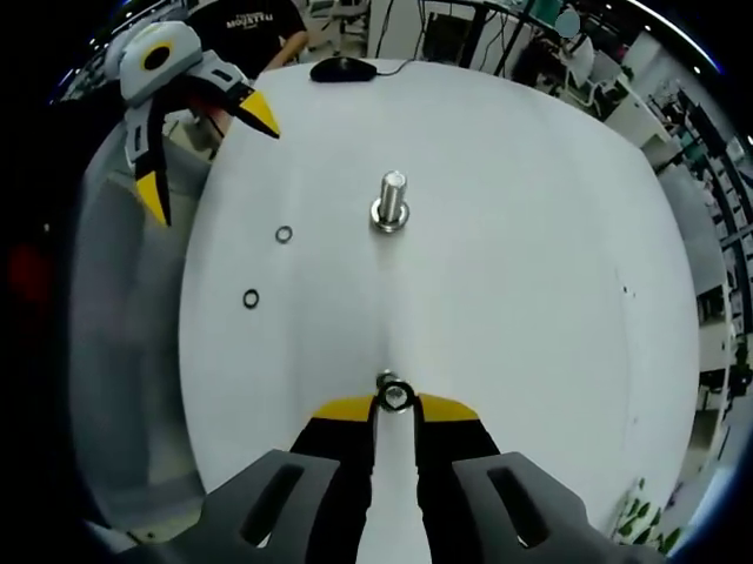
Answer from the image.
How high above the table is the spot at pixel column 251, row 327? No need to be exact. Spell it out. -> Zero centimetres
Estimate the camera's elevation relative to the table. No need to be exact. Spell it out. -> Twenty-one centimetres
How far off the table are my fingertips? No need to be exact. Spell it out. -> Eight centimetres
